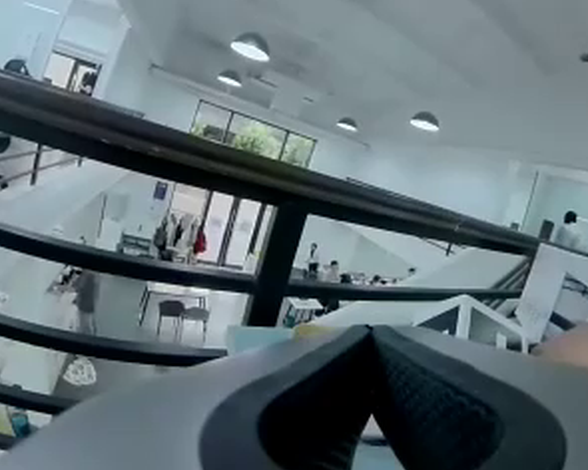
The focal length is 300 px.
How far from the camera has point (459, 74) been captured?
461.5cm

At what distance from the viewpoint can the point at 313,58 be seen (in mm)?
5877

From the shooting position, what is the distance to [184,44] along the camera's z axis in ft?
19.569

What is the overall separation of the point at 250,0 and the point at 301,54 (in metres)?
1.881

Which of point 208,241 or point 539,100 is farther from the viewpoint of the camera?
point 208,241

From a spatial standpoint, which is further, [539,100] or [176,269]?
[539,100]

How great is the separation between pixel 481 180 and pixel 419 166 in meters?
1.672

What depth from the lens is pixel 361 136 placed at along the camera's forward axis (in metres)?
7.548

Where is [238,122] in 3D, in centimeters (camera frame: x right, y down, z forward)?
(-146.8, -274.9, 725.6)

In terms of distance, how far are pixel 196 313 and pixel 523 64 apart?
729.0 centimetres

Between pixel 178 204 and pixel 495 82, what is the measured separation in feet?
26.180

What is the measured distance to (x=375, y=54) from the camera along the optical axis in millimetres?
4878

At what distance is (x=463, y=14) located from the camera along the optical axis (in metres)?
2.923

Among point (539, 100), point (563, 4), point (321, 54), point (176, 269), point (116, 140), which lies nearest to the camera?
point (116, 140)

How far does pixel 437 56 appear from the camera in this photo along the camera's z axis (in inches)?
169.95

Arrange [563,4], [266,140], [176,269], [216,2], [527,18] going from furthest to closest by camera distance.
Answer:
[266,140] → [216,2] → [527,18] → [563,4] → [176,269]

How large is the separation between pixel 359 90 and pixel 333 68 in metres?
1.133

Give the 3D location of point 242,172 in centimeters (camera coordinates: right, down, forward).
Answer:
(-8.8, -10.3, 50.2)

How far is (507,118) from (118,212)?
8966mm

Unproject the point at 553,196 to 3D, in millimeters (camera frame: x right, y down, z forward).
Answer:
(4540, -520, 4058)

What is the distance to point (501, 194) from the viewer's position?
456.1 cm

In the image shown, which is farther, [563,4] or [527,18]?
[527,18]

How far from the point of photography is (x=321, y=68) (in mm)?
6311
